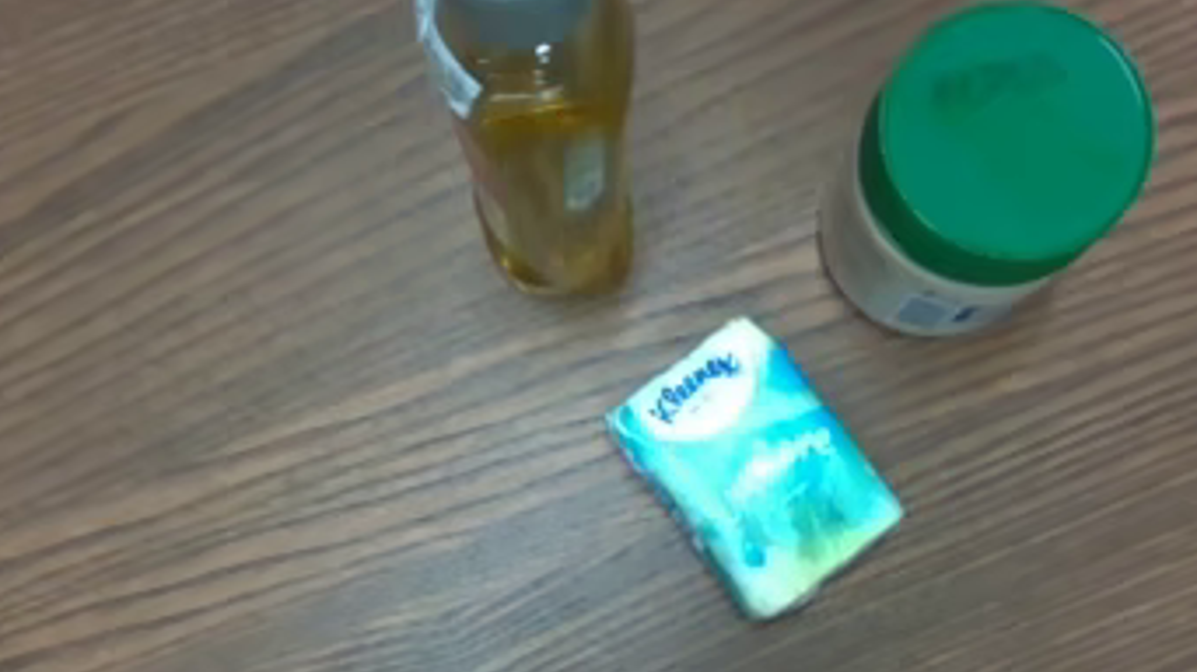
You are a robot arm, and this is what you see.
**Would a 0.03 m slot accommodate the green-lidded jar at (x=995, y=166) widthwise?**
no

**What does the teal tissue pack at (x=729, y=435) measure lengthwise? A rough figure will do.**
The maximum extent of the teal tissue pack at (x=729, y=435) is roughly 7 cm.

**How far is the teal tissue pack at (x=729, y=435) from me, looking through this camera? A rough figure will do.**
The estimated depth of the teal tissue pack at (x=729, y=435) from the camera is 32 cm.

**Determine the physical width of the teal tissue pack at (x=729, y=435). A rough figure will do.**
The width across the teal tissue pack at (x=729, y=435) works out to 5 cm.

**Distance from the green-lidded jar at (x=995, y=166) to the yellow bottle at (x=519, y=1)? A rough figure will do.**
Going straight from the yellow bottle at (x=519, y=1) to the green-lidded jar at (x=995, y=166) covers 13 cm.

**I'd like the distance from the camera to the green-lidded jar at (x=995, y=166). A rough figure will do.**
Relative to the camera, the green-lidded jar at (x=995, y=166) sits at a depth of 27 cm.

